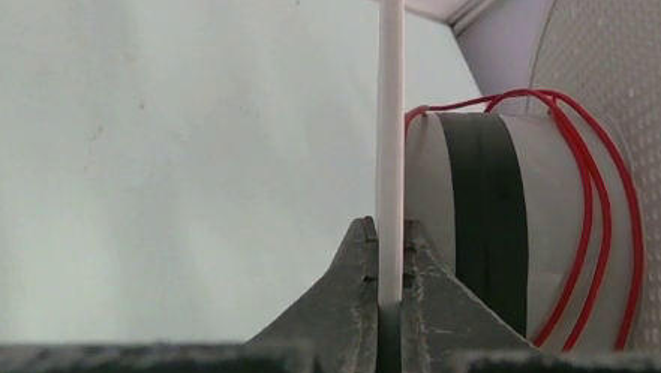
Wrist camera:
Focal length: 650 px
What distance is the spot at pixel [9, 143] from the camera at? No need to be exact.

Approximately 0.48 metres.

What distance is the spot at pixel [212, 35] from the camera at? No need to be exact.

Approximately 0.67 metres.

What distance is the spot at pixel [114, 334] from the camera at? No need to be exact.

Approximately 0.45 metres.

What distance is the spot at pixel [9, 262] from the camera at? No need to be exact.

Approximately 0.44 metres.

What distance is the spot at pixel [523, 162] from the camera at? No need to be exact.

Approximately 0.16 metres.

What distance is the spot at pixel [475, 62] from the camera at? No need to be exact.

Approximately 1.07 metres.

